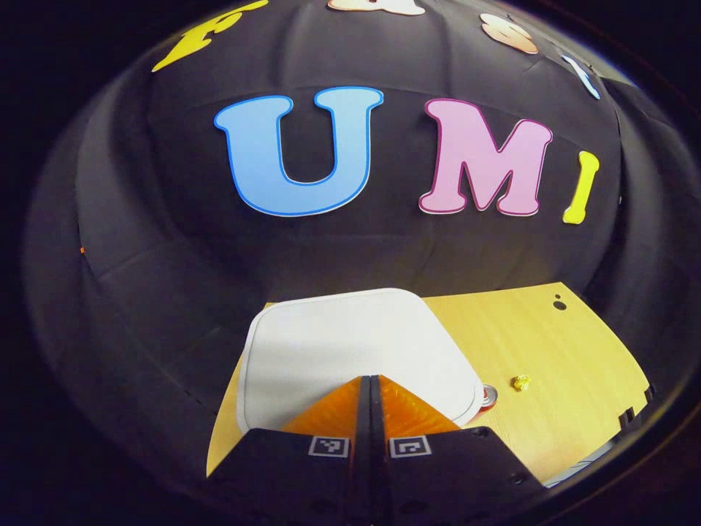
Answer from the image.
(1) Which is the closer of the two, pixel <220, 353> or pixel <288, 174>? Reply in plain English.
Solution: I'd say pixel <288, 174>.
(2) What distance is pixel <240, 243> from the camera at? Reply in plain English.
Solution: Its depth is about 54.1 centimetres.
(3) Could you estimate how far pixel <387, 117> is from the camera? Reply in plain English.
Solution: I'd say 37.5 centimetres.
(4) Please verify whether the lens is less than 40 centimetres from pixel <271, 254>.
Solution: Nope.
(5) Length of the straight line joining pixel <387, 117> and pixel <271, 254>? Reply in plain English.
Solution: approx 44.4 centimetres
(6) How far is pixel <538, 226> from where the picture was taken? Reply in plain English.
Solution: 52.0 centimetres, roughly.
